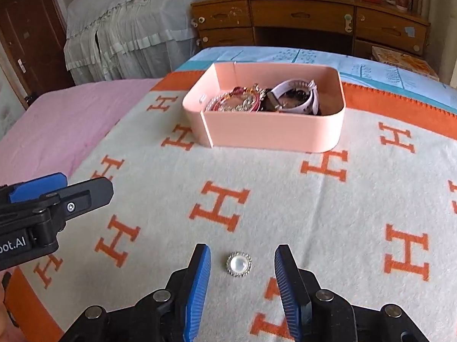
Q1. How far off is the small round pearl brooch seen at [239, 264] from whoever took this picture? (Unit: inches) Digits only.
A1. 7

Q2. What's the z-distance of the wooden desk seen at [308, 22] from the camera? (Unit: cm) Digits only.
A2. 82

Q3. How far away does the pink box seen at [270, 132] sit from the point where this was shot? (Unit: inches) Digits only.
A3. 9

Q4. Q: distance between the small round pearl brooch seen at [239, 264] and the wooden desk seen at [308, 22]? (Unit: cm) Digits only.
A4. 111

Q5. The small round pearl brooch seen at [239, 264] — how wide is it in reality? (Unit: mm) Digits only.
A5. 19

